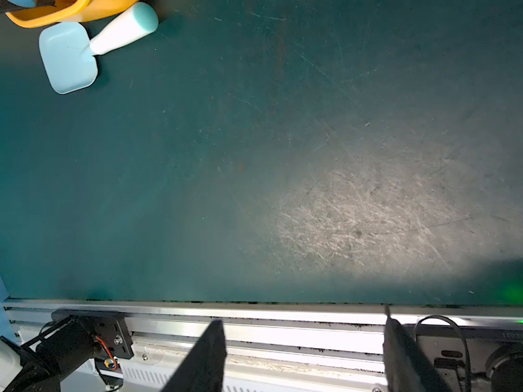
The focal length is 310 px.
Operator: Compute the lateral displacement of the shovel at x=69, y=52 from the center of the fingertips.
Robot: It comes to 27.6 cm left.
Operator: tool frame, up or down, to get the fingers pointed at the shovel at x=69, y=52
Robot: The gripper should go up.
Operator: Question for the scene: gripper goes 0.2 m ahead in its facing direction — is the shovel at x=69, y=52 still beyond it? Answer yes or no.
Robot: Yes
